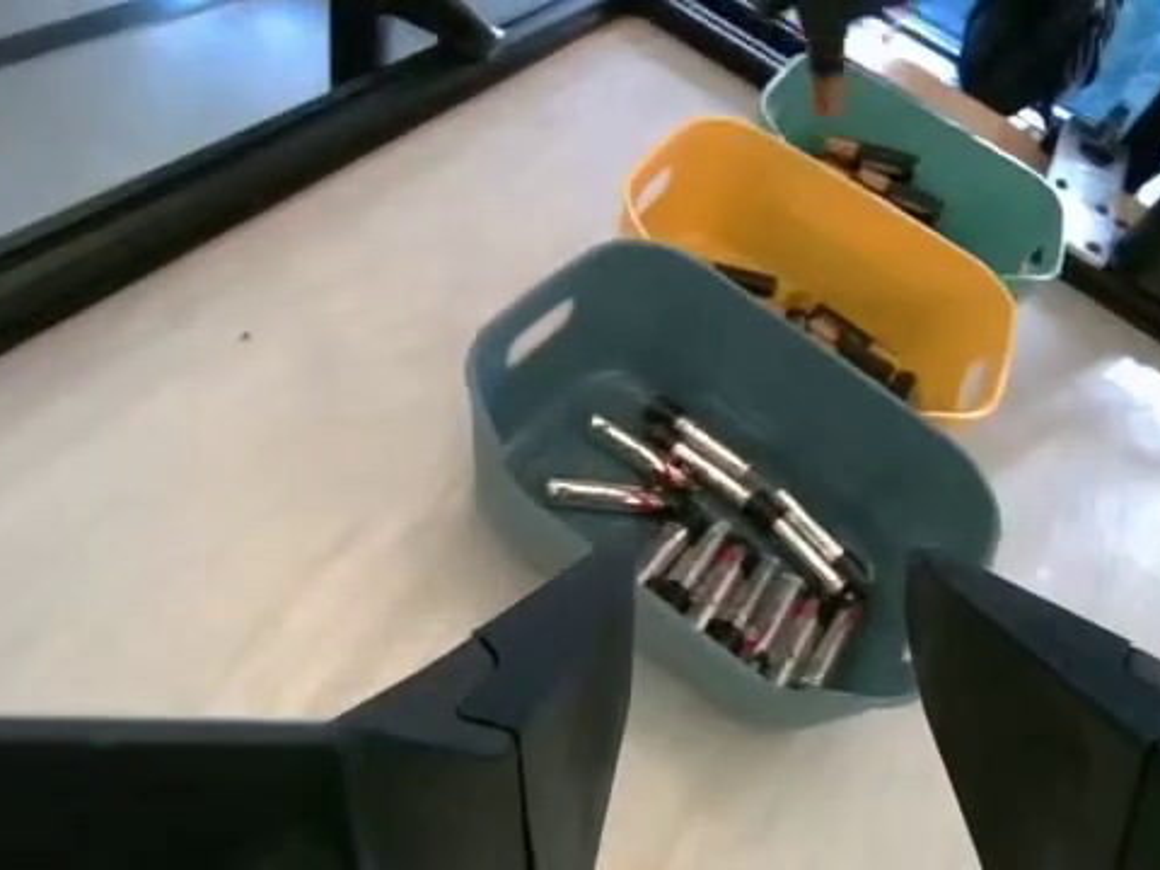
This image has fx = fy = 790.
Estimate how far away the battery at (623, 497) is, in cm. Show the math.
Real size ~ 4.2 cm
Endpoints: (546, 491), (672, 502)
Size in the image = sqrt((672 - 546)**2 + (502 - 491)**2) = 126 px
Depth = focal length * real size / size in the image = 790 * 4.2 / 126 = 26.3 cm
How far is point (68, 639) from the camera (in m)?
0.193
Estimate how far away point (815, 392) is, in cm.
26.8
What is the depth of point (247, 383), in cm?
24.9
